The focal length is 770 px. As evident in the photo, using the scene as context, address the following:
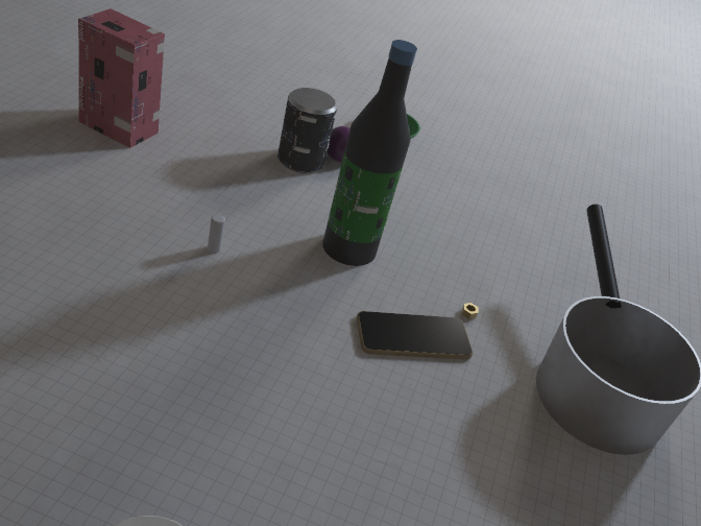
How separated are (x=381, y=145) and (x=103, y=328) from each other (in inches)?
14.89

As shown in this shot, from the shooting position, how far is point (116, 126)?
112.4 centimetres

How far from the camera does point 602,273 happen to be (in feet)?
3.192

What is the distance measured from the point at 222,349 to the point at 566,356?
38.9 centimetres

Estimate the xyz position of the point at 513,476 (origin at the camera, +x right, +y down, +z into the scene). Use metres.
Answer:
(0.175, 0.229, 0.817)

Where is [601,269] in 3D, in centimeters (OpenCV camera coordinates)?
(32.5, 0.9, 97.8)

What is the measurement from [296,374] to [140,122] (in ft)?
1.586

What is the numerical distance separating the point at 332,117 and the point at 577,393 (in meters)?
0.539

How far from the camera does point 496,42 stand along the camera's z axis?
1786mm

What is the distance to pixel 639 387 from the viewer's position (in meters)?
0.962

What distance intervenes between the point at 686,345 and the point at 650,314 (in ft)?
0.190

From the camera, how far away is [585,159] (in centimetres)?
142.7

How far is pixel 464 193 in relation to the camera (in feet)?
4.062

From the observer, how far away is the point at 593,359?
984 mm

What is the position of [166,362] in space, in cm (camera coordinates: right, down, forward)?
(-19.8, 10.7, 83.9)

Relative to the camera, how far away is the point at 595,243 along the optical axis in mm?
1010

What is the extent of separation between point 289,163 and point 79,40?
333 mm

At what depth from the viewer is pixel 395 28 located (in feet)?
5.615
